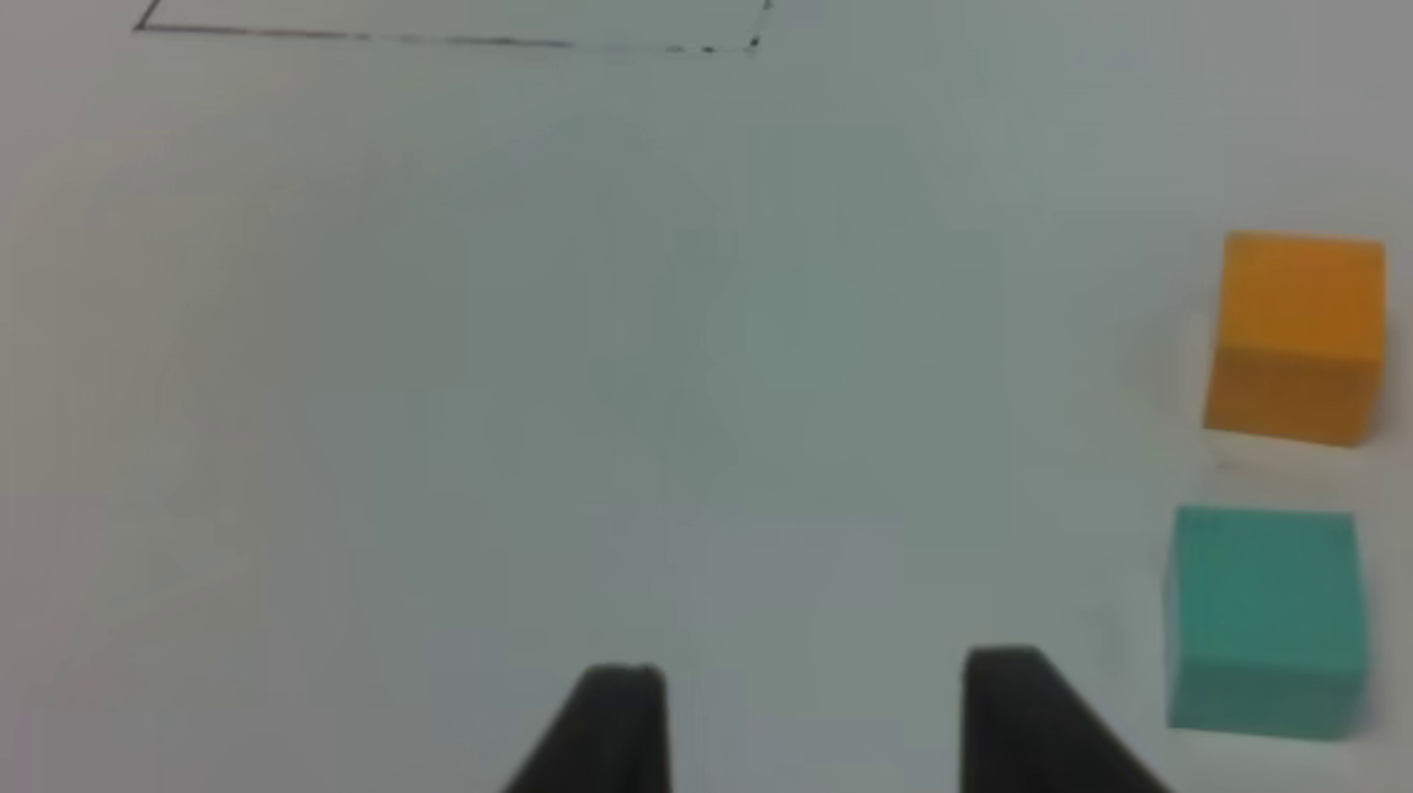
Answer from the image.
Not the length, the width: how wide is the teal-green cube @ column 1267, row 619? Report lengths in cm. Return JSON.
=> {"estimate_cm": 4.1}
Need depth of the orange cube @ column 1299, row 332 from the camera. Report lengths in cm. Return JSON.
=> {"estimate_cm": 38.9}
